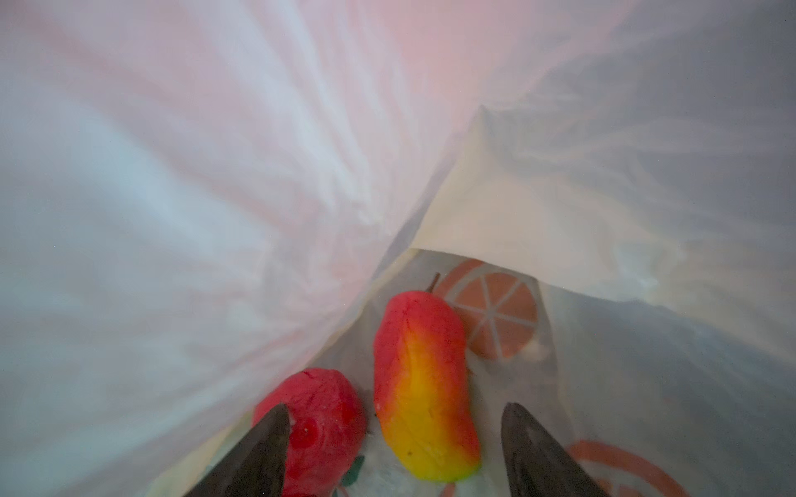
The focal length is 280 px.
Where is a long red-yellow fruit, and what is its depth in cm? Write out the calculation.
Position in the image: (421, 396)
Edges: (374, 393), (467, 382)
Size in the image = sqrt((467 - 374)^2 + (393 - 382)^2) = 94 px
Real size ≈ 4.4 cm
Depth = focal length * real size / size in the image = 280 * 4.4 / 94 = 13.1 cm
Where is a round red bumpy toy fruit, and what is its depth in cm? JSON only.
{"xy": [319, 396], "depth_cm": 14.5}
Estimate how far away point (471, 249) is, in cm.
18.2
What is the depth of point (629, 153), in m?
0.148
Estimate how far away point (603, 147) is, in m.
0.158
